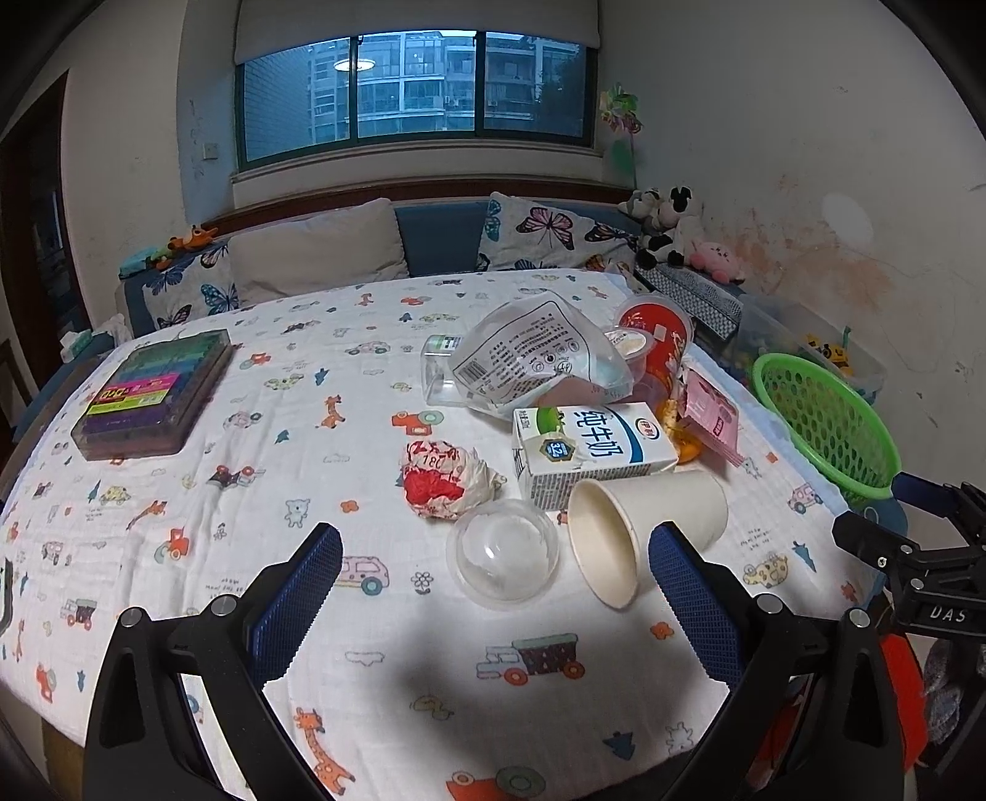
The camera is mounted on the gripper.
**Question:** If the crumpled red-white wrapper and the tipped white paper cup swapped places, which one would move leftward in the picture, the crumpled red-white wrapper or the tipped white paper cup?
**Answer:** the tipped white paper cup

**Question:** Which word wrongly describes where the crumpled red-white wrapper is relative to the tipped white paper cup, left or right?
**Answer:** right

